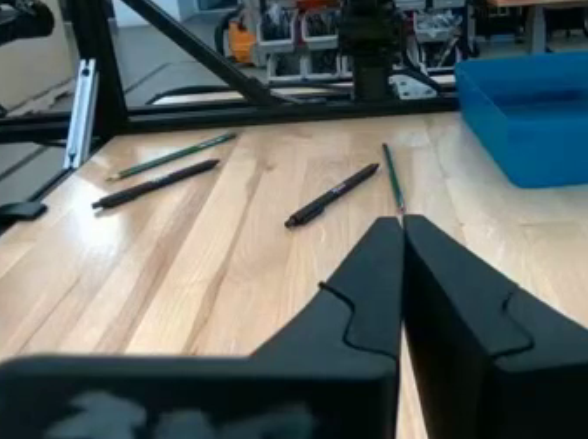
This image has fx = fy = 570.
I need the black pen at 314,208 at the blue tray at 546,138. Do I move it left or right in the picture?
right
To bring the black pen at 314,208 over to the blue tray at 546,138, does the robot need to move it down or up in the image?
up
